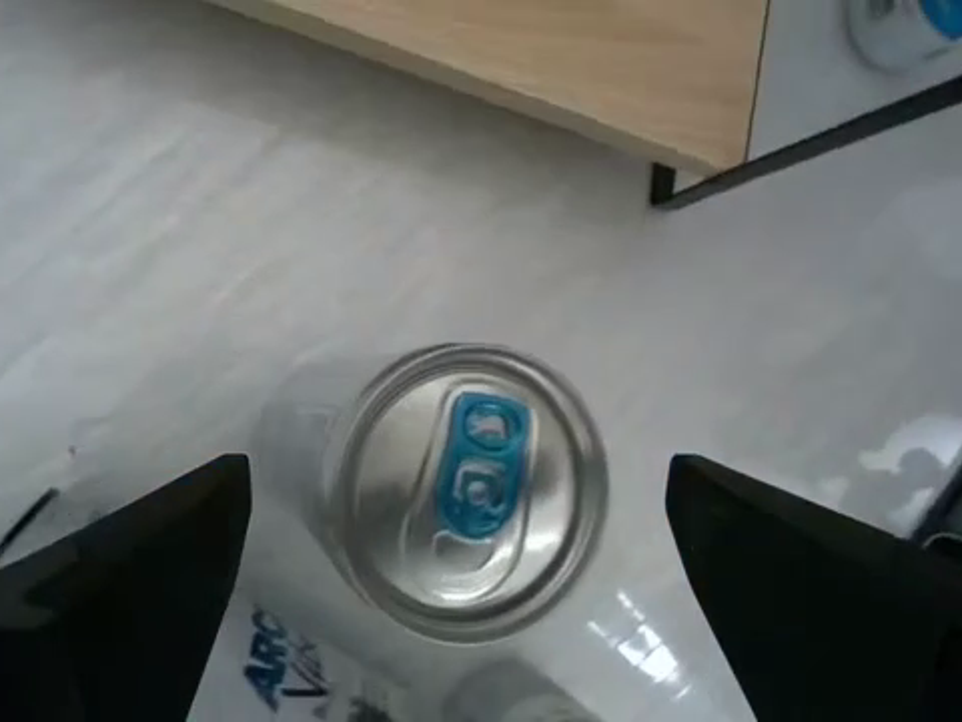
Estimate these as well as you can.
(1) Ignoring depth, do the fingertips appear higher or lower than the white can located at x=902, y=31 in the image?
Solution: lower
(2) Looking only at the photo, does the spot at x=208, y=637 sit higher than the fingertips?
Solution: no
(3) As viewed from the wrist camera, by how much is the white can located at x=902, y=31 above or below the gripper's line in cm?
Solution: up by 10.2 centimeters
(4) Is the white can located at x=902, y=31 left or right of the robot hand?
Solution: right
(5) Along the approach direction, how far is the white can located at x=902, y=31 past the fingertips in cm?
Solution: 24.6 centimeters
